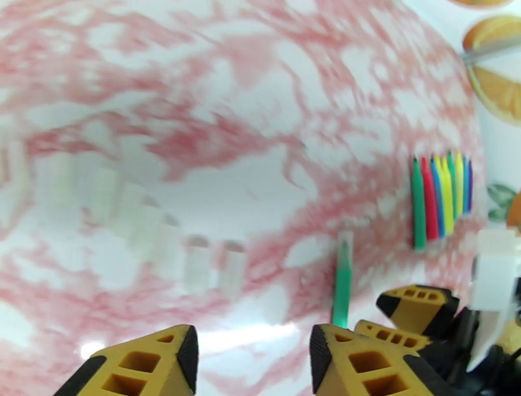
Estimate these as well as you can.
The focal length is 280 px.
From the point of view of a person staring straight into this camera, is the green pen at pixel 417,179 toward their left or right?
left
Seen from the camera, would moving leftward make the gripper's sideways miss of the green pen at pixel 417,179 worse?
yes
